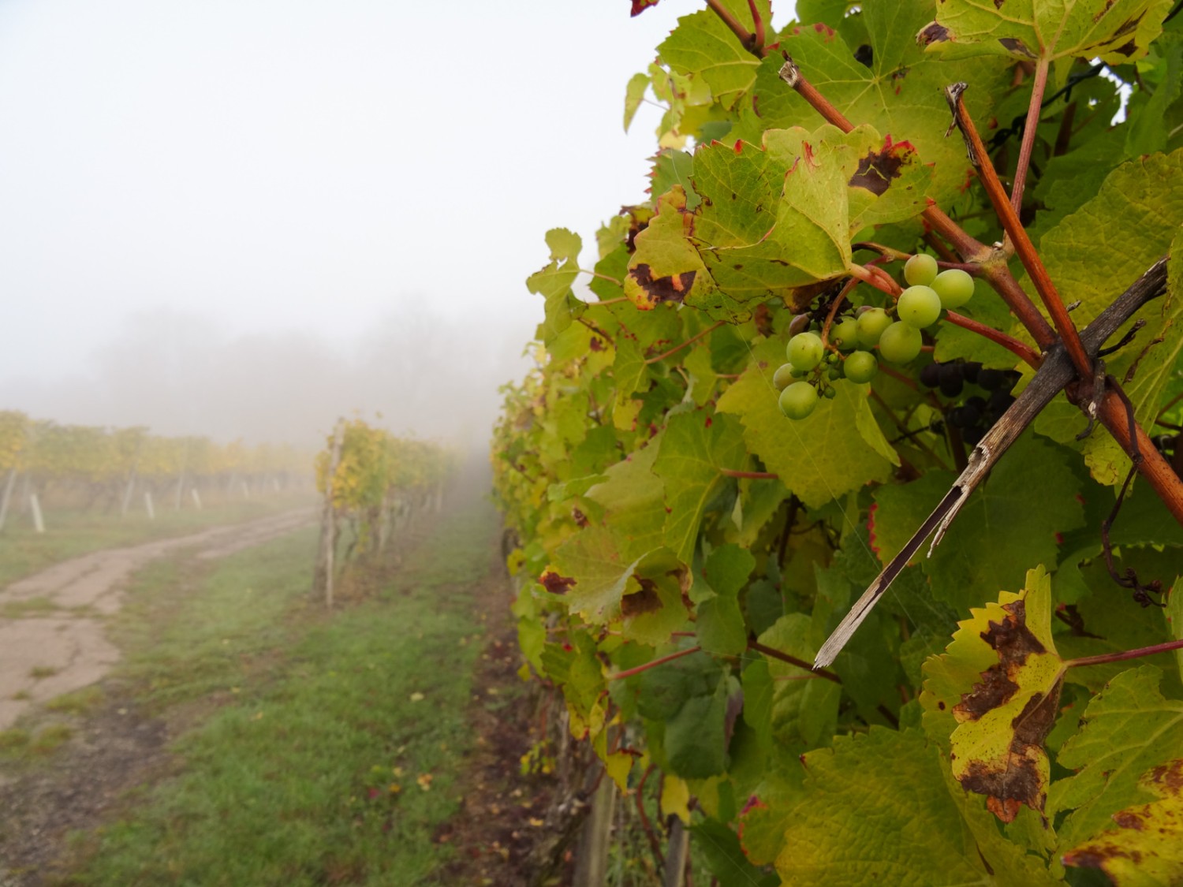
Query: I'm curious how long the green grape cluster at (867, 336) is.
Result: 3.3 inches
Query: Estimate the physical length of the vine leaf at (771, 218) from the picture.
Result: 4.7 inches
